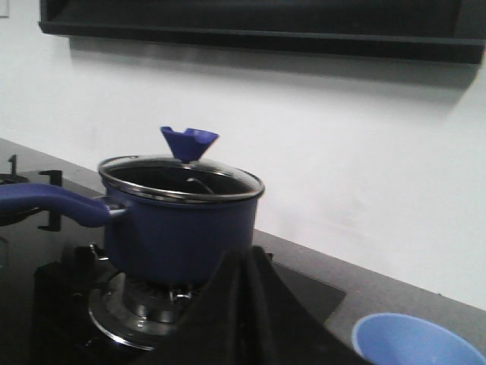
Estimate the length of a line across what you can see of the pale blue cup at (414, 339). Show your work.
Real span ≈ 8.3 cm
Edges: (352, 339), (464, 339)
Span in pixels = 464 - 352 = 112 px
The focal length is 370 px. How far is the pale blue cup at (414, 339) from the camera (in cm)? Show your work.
Depth = focal length · real span / span in pixels = 370 · 8.3 / 112 = 27.4 cm
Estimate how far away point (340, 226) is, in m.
0.597
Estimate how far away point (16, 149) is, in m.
1.015
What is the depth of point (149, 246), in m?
0.330
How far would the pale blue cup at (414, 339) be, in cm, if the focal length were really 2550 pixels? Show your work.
Depth = focal length · real span / span in pixels = 2550 · 8.3 / 112 = 189.0 cm
